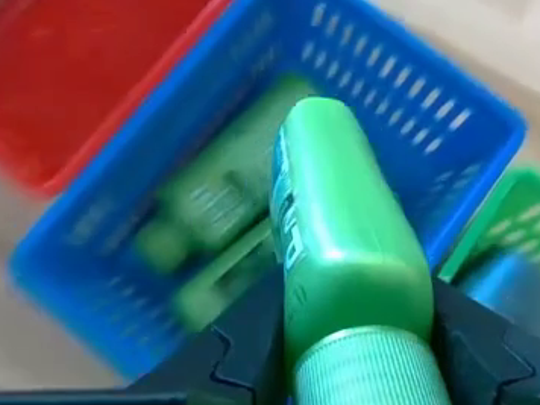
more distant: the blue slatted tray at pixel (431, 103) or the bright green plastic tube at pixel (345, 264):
the blue slatted tray
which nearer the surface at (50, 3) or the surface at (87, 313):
the surface at (87, 313)
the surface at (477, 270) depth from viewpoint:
0.163 m
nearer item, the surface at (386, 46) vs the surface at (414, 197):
the surface at (386, 46)
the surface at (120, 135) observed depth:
0.174 m
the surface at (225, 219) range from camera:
0.201 m
